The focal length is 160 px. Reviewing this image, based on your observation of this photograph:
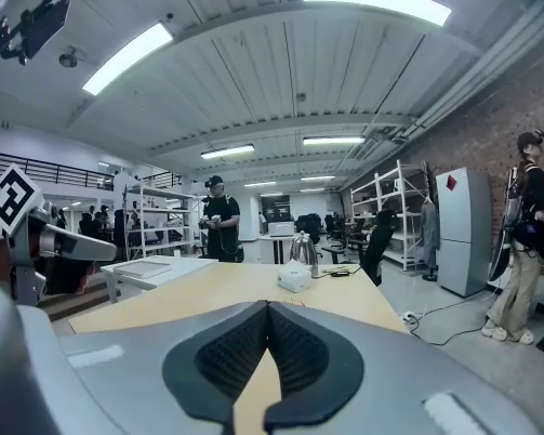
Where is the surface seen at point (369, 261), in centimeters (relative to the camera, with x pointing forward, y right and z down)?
(134.6, 89.6, 39.9)

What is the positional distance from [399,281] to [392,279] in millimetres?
151

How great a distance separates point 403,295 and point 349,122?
9.165ft

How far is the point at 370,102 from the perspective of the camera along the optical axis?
83.10 inches

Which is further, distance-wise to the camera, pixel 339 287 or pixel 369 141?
pixel 369 141

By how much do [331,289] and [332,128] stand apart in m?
3.298

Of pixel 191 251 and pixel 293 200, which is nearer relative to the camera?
pixel 191 251

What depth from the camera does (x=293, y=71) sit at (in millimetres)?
1650

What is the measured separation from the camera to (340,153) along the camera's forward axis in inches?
167.07

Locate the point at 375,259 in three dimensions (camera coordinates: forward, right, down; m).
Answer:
(1.343, 0.963, 0.382)

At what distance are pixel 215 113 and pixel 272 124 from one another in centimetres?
98.5

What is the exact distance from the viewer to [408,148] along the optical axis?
274.6 cm

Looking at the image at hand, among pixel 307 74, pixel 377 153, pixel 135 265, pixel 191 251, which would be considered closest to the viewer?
pixel 135 265

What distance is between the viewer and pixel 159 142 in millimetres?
2914

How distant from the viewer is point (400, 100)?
1.917 meters

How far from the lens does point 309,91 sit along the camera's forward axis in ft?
6.585

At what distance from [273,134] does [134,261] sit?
3.206m

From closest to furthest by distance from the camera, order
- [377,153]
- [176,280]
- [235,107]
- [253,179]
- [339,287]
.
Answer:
[339,287]
[176,280]
[235,107]
[377,153]
[253,179]

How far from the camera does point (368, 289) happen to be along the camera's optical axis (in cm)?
57.6

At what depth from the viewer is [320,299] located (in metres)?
0.555

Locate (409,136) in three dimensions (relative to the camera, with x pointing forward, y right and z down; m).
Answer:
(2.404, 2.616, -1.550)

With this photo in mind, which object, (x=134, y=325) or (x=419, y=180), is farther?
(x=419, y=180)

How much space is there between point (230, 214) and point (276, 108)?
1.919m
